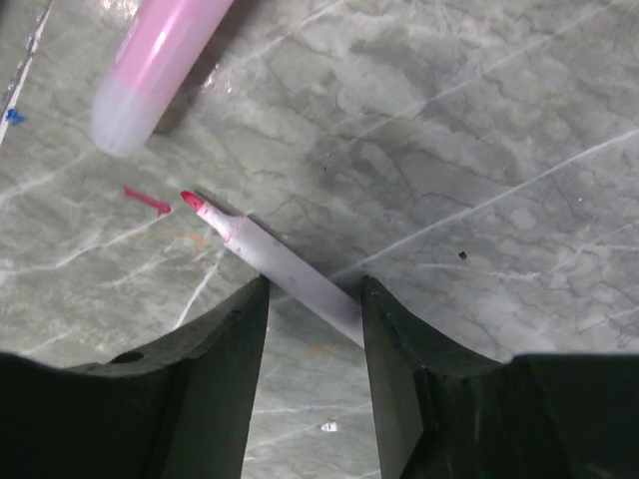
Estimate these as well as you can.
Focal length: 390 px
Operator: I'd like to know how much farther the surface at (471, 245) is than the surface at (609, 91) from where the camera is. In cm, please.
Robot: Approximately 2.7 cm.
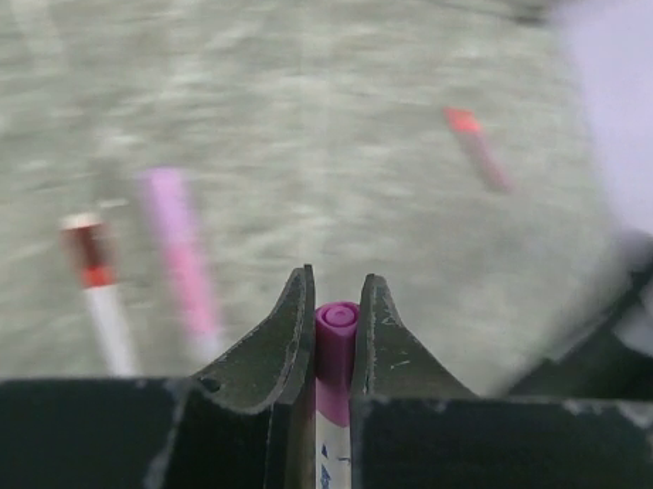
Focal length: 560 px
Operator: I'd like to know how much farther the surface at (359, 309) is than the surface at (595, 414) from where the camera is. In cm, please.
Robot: Approximately 8.1 cm.
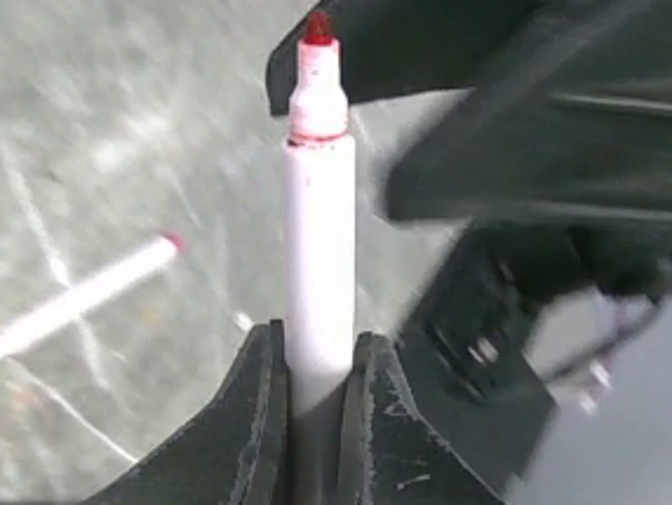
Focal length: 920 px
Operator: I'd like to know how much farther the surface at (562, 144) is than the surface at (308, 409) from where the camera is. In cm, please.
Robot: Approximately 5.8 cm.
